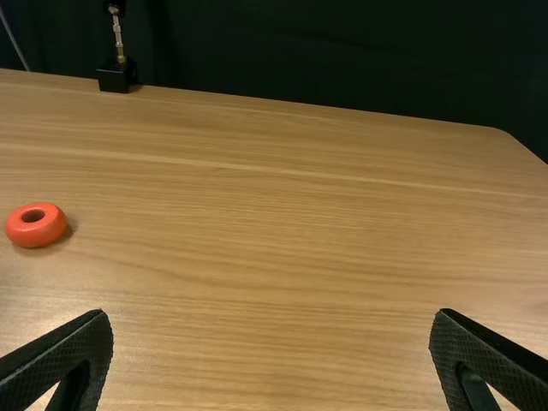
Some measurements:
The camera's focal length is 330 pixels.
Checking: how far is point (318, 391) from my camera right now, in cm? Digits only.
21.5

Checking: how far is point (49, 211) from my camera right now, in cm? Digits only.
28.5

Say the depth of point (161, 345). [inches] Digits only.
8.9

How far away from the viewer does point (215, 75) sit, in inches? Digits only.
26.1

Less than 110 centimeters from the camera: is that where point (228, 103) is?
Yes.

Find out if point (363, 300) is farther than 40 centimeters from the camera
No.

